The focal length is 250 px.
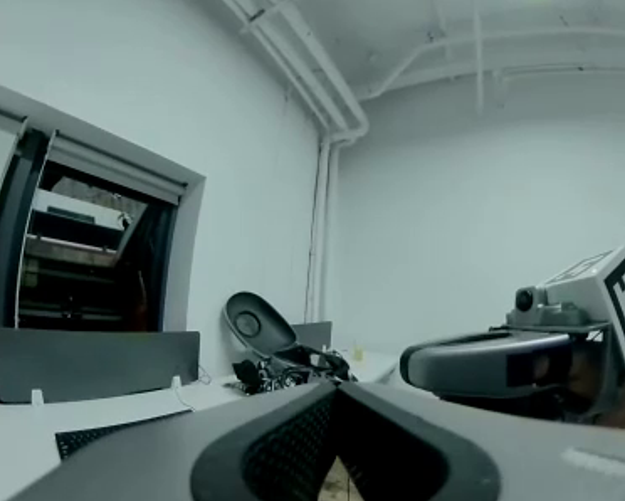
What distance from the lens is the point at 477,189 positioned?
73.19 inches

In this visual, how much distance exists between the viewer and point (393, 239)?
7.071 ft

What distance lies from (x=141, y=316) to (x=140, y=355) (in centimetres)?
53.3

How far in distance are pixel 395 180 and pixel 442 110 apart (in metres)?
0.911

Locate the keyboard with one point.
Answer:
[110,434]

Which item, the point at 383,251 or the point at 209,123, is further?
the point at 383,251

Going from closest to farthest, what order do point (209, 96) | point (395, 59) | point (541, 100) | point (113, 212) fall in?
point (113, 212) → point (209, 96) → point (541, 100) → point (395, 59)

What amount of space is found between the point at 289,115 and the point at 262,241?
1131 millimetres

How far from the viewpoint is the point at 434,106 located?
2.202 m

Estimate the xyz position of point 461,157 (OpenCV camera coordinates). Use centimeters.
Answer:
(132.0, -85.6, 198.1)

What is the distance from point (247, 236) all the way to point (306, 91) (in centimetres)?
132.1

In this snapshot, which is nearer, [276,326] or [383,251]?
[276,326]

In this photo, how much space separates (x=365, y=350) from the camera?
6.811 feet

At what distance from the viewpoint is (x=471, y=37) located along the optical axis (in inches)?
61.90

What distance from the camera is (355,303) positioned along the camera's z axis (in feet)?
7.262

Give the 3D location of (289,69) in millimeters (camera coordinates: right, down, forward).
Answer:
(-191, -1346, 1675)

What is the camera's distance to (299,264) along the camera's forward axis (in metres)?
2.059

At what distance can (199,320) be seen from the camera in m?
1.215
